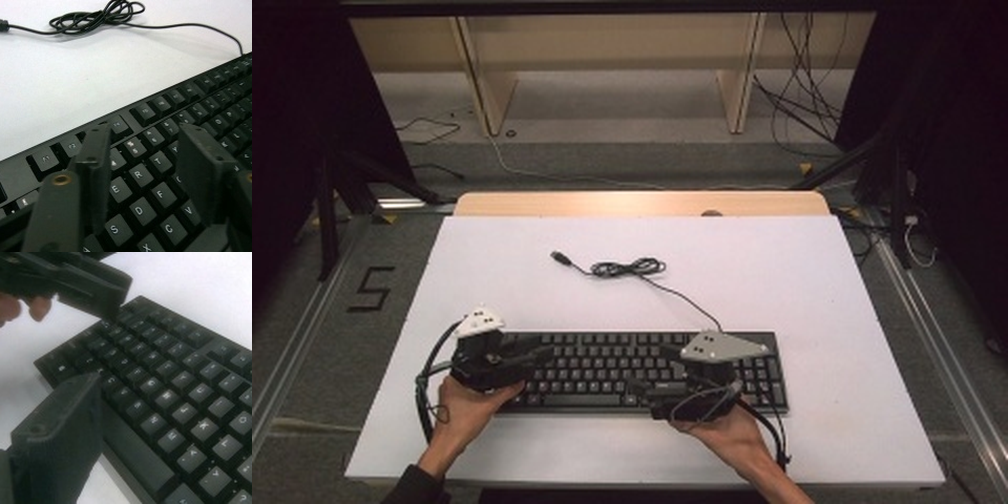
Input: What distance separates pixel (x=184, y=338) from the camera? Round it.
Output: 10 inches
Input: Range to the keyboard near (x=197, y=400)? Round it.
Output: 8 inches
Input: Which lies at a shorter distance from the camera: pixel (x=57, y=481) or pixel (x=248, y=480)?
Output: pixel (x=57, y=481)
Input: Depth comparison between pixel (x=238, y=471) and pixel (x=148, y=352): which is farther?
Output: pixel (x=148, y=352)
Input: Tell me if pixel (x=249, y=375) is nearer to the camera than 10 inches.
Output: yes
